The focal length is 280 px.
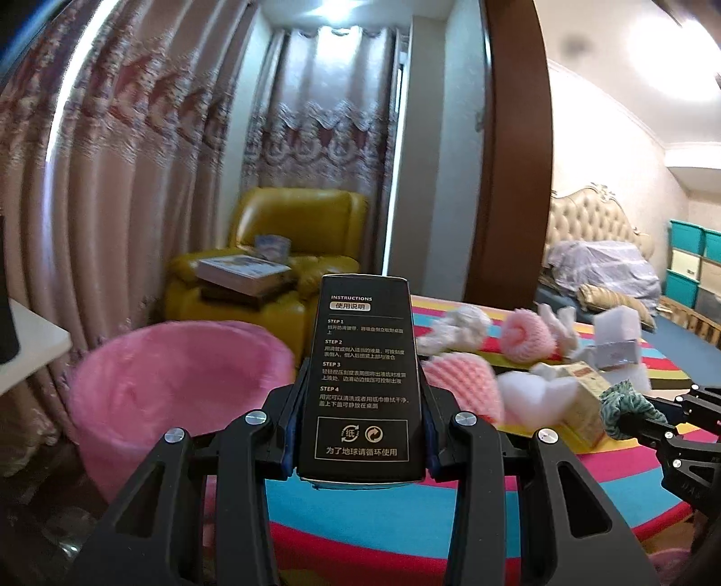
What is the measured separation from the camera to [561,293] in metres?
1.50

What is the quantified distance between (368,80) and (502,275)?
1.65m

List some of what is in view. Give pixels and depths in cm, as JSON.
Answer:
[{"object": "pink-lined bin", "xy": [180, 382], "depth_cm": 32.1}, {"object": "tall black cardboard box", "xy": [362, 378], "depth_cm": 9.3}]

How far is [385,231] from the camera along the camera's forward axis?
182.8cm

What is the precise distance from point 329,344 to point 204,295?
1.13m

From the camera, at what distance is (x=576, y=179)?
5.642 ft

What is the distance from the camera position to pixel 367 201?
1752 millimetres

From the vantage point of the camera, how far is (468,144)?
94.5 cm

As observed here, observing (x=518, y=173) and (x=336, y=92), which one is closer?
(x=518, y=173)

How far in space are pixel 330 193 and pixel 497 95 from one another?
1148mm

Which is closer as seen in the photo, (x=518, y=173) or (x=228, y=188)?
(x=518, y=173)

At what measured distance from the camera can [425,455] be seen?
7.7 centimetres

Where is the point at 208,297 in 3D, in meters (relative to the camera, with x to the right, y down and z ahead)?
(-0.644, 0.002, 1.023)

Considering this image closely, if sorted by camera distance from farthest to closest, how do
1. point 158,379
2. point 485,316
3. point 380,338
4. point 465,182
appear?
point 465,182, point 485,316, point 158,379, point 380,338

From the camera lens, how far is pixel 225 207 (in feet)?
5.08

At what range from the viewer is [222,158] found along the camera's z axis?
51.72 inches

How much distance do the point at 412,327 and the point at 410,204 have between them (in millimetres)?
1609

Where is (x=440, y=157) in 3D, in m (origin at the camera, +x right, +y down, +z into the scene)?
(0.462, -0.841, 1.474)
